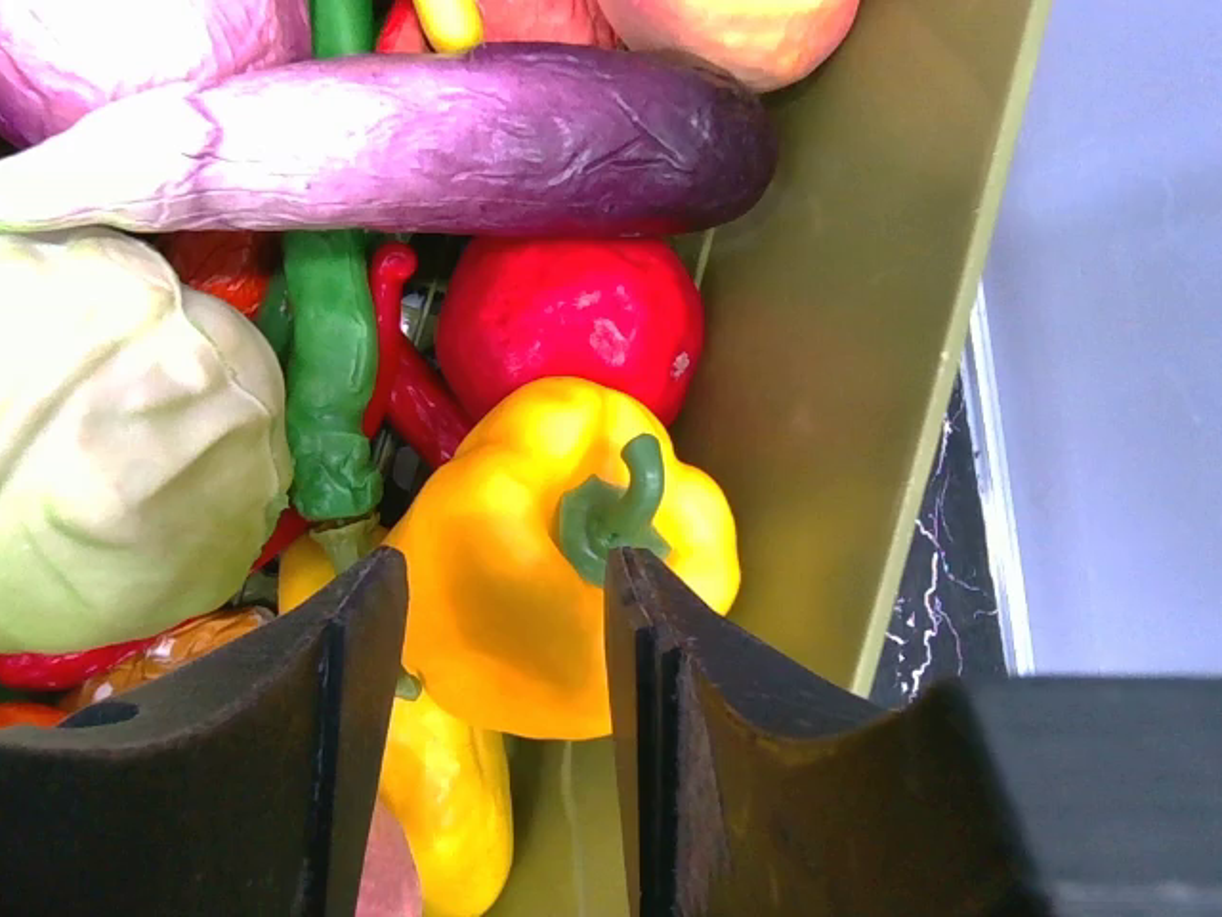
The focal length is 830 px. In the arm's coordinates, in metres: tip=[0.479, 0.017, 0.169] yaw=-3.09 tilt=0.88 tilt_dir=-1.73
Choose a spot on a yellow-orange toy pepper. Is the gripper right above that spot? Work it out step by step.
Yellow-orange toy pepper: pixel (562, 486)
Where the gripper would land: (487, 552)
Error right in the image ~ 0.016 m
Error up in the image ~ 0.013 m
Image right, in the arm's axes = (cos(yaw), sin(yaw)) = (cos(-3.09), sin(-3.09)) = (-0.999, -0.052)
Image up, in the arm's axes = (-sin(yaw), cos(yaw)) = (0.052, -0.999)
Move = error right * image right + error up * image up = 0.016 * (-0.999, -0.052) + 0.013 * (0.052, -0.999) = (-0.015, -0.014) m
New position = tip + move = (0.479, 0.017) + (-0.015, -0.014) = (0.464, 0.003) m
Distance to move = sqrt((-0.015)**2 + (-0.014)**2) = 0.021 m
Lined up (within 0.02 m)? 0.021 >= 0.02, so no
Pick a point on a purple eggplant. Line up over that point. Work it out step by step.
Purple eggplant: pixel (516, 138)
Where the gripper would land: (487, 552)
Error right in the image ~ 0.007 m
Error up in the image ~ 0.084 m
Image right, in the arm's axes = (cos(yaw), sin(yaw)) = (cos(-3.09), sin(-3.09)) = (-0.999, -0.052)
Image up, in the arm's axes = (-sin(yaw), cos(yaw)) = (0.052, -0.999)
Move = error right * image right + error up * image up = 0.007 * (-0.999, -0.052) + 0.084 * (0.052, -0.999) = (-0.003, -0.084) m
New position = tip + move = (0.479, 0.017) + (-0.003, -0.084) = (0.476, -0.067) m
Distance to move = sqrt((-0.003)**2 + (-0.084)**2) = 0.084 m
Lined up before the move (within 0.02 m)? 0.084 >= 0.02, so no
